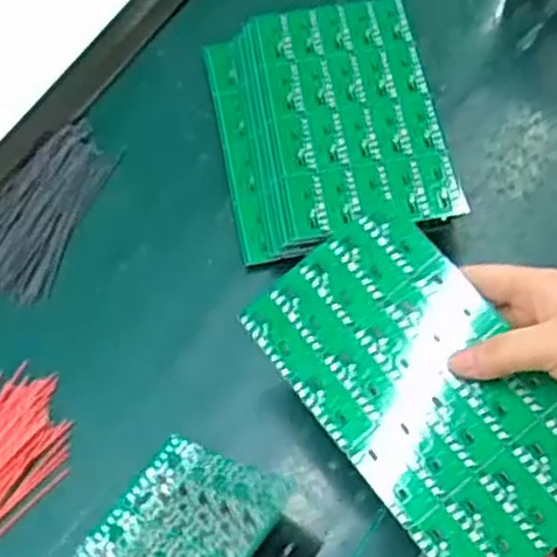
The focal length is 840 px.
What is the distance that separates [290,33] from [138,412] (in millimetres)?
273

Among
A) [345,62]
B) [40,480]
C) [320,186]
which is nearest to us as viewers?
[40,480]

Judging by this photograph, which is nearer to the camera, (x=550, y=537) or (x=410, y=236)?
(x=550, y=537)

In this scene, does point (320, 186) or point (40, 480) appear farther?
point (320, 186)

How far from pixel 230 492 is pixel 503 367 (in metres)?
0.150

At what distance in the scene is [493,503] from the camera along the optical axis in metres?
0.365

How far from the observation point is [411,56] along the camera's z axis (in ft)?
1.859

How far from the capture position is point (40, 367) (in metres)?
0.498

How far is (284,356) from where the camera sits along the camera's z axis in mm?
425

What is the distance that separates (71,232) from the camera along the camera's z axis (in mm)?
549

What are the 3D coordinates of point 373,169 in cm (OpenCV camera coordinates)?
(5.8, -6.5, 51.9)

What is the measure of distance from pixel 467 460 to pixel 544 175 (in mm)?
231

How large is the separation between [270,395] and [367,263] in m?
0.100

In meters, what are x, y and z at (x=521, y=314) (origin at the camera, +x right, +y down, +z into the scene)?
(0.115, 0.017, 0.387)

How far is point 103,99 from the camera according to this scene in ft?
1.987

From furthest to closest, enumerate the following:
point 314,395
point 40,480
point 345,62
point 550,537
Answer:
point 345,62, point 40,480, point 314,395, point 550,537

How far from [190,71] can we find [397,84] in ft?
0.483

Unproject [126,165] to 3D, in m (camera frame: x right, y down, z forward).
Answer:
(-0.096, -0.072, 0.574)

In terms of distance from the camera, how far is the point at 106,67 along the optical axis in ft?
2.019

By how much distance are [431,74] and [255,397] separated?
267 millimetres

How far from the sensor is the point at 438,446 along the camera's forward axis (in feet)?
1.257

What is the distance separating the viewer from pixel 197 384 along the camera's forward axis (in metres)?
0.488

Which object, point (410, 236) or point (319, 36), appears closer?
point (410, 236)
